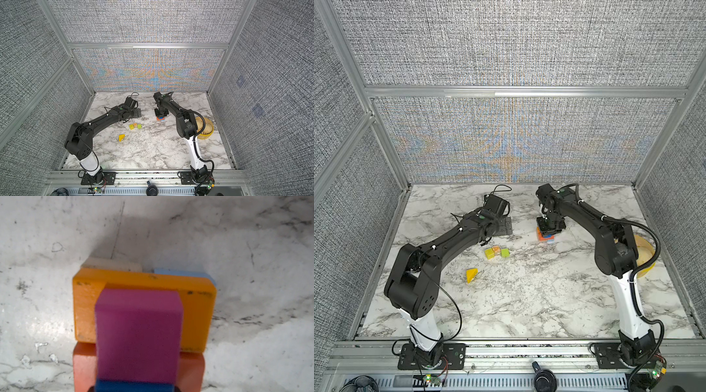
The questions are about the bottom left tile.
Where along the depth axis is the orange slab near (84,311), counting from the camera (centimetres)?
8.5 cm.
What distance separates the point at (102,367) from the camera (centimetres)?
7.6 cm.
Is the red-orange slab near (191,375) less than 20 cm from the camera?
Yep.
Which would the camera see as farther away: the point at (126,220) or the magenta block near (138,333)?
The point at (126,220).
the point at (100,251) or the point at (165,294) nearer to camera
The point at (165,294).
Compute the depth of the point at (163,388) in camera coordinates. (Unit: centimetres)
8.0 cm.
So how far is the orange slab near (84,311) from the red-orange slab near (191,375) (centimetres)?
5.5 cm.
